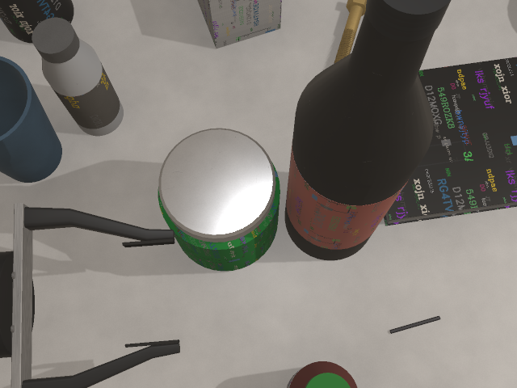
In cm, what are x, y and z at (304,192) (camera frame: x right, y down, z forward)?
(2.9, -0.1, 36.6)

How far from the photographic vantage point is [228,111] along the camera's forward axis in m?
0.530

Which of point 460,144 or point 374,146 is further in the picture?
point 460,144

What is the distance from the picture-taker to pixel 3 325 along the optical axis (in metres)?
0.358

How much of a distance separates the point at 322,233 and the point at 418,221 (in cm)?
12.2

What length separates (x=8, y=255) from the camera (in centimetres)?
37.5

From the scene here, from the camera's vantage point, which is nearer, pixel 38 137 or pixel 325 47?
pixel 38 137

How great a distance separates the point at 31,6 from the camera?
503mm

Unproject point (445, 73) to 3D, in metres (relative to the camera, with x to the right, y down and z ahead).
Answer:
(0.167, -0.108, 0.520)

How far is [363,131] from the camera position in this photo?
0.281m

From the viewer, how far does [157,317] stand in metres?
0.471

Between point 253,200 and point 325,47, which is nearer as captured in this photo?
point 253,200

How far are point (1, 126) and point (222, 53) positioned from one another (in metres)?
0.208

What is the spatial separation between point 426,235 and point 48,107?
35.6cm

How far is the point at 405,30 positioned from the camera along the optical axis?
0.709 feet

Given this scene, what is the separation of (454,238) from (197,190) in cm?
22.9

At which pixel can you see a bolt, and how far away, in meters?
[350, 27], 0.539 meters

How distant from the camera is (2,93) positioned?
473 mm
